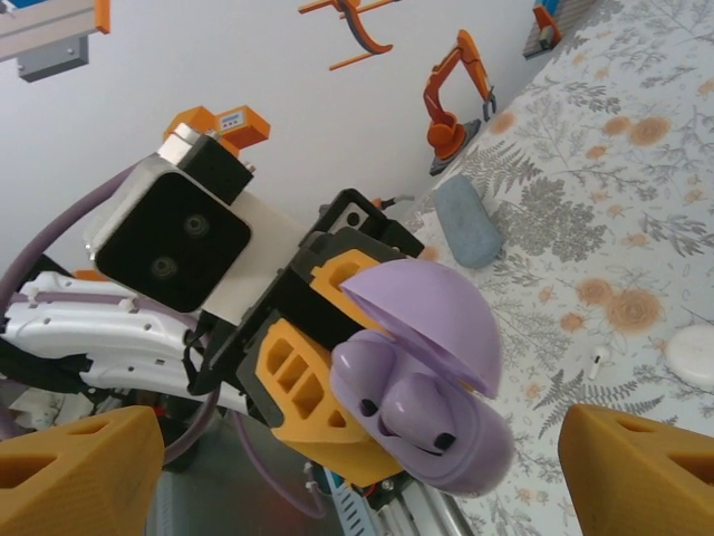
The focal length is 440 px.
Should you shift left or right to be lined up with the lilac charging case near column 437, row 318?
Should be right.
